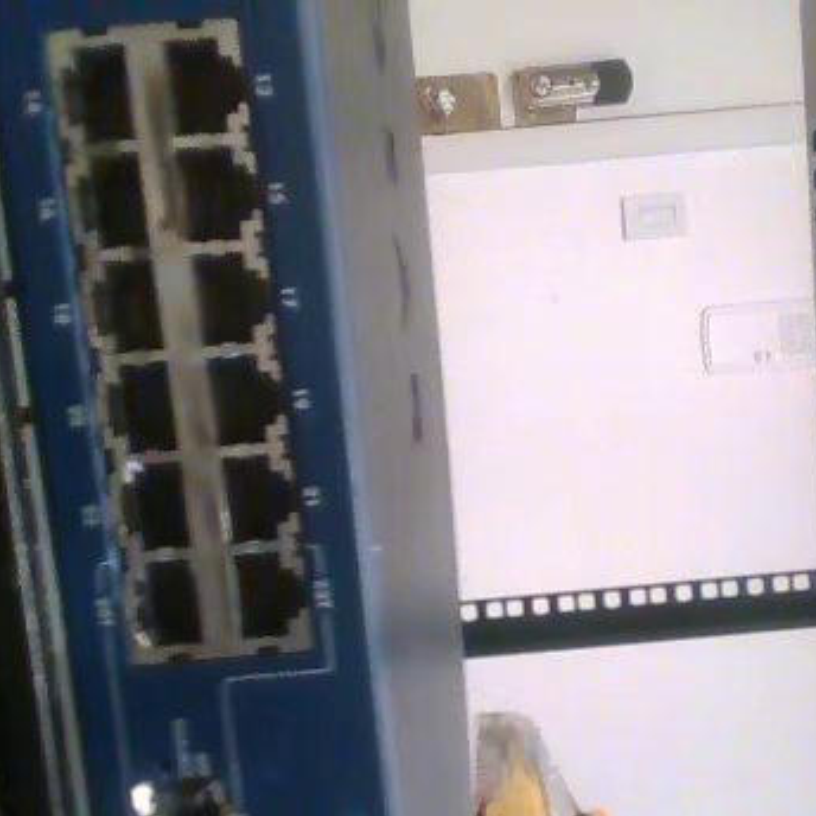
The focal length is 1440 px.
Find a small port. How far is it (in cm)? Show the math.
Position in the image: (247, 404)
Edges: (239, 356), (253, 442)
Size in the image = √((253 − 239)² + (442 − 356)²) = 87 px
Physical size ≈ 1.2 cm
Distance = focal length × physical size / size in the image = 1440 × 1.2 / 87 = 19.9 cm
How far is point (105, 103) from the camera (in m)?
0.199
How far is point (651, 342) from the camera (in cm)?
233.6
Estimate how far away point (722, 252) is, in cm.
234.1
